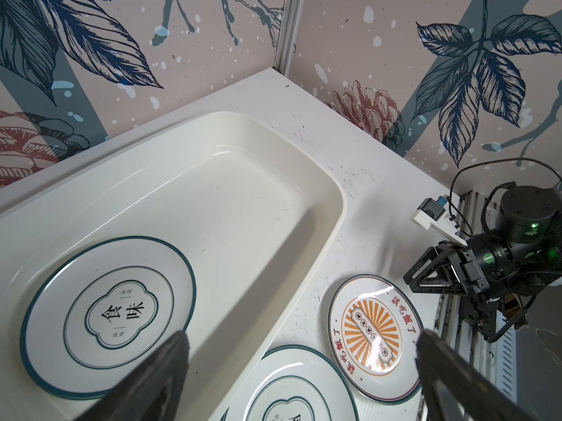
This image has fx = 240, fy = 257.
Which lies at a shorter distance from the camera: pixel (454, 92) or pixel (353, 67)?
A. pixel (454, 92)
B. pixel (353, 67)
A. pixel (454, 92)

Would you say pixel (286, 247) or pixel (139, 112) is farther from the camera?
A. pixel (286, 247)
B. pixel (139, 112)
B. pixel (139, 112)

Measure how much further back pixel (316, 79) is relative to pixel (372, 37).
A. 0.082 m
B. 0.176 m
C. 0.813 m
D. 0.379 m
B. 0.176 m

